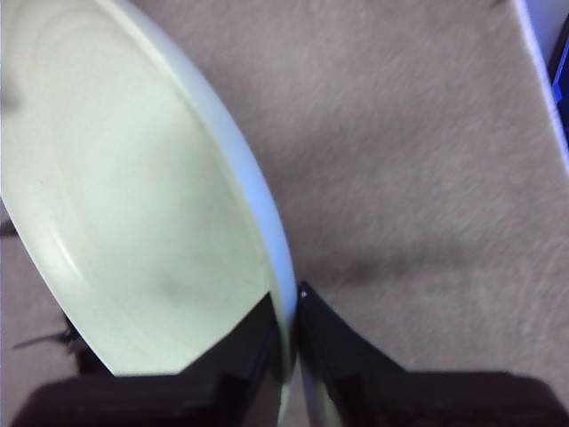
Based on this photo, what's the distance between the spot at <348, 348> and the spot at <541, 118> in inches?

7.7 inches

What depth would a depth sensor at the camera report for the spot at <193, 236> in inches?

6.3 inches

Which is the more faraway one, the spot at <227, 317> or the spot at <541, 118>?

the spot at <541, 118>

